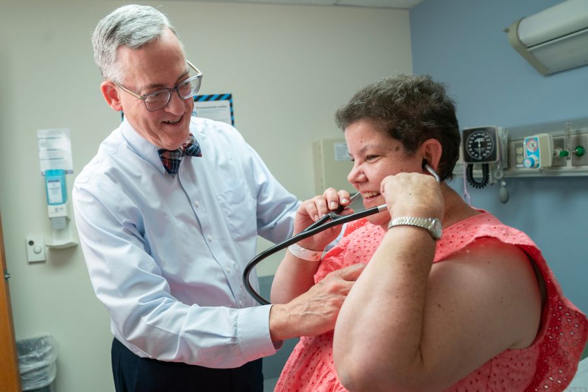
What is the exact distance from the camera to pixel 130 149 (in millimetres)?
1351

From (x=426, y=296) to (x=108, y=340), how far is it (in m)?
2.39

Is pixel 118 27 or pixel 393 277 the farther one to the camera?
pixel 118 27

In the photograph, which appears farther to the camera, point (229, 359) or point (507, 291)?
point (229, 359)

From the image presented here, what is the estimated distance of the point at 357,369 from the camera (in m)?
0.79

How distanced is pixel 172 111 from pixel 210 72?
170cm

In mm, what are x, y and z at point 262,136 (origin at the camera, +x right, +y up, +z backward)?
(-195, 375, -2973)

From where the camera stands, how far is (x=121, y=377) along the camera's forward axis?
1442mm

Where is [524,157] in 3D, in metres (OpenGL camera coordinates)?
(1.10, 0.19, -2.26)

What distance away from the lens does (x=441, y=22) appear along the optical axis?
9.67 feet

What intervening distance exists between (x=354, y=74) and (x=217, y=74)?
36.3 inches

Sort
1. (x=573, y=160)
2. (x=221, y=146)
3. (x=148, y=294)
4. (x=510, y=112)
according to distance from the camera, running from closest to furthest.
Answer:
(x=148, y=294) < (x=221, y=146) < (x=573, y=160) < (x=510, y=112)

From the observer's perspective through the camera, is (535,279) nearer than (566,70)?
Yes

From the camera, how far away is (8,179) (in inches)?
100

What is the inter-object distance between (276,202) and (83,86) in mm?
1644

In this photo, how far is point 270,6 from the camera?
2.94 m

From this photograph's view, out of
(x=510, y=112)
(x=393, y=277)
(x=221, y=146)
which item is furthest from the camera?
(x=510, y=112)

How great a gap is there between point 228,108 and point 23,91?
1.12m

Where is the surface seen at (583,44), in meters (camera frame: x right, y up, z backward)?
(1.21, 0.64, -1.98)

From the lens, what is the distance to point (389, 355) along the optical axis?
76 cm

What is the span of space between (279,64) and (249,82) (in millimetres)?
230

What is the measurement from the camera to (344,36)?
312cm

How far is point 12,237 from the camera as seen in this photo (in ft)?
8.40
